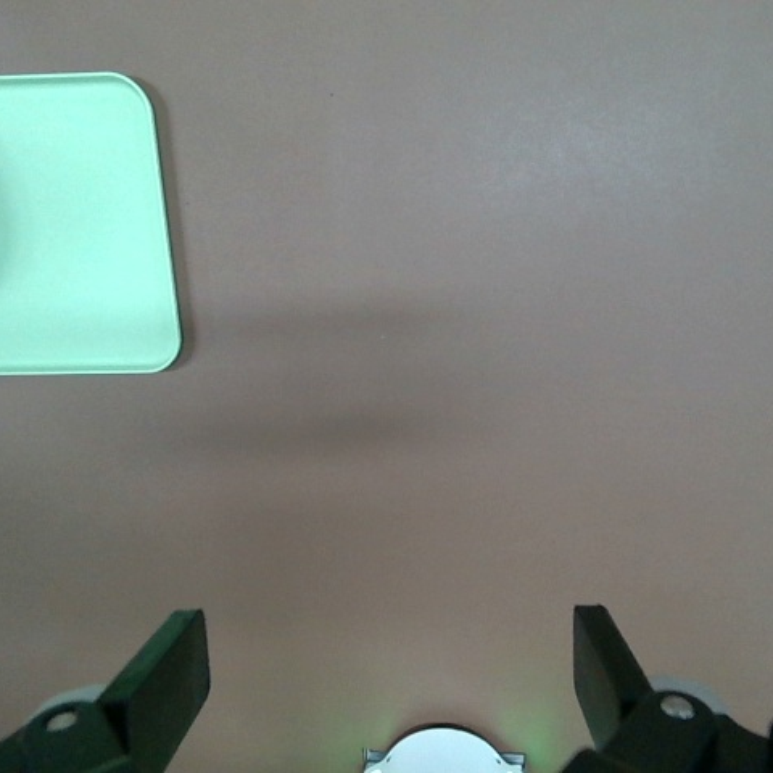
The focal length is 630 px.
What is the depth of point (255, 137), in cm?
54.5
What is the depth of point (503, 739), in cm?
69.5
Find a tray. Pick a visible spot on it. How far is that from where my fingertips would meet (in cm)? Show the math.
Where the fingertips would meet: pixel (391, 616), depth ≈ 16.4 cm
Tray: pixel (44, 274), depth ≈ 58.3 cm
Ahead = object depth − fingertip depth = 58.3 − 16.4 = 41.9 cm
Right of the fingertips ≈ -35.5 cm
Down from the fingertips ≈ -16.8 cm
Distance = √(ahead² + right² + down²) = √(41.9² + (-35.5)² + (-16.8)²) = 57.4 cm
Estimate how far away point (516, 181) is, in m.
0.544
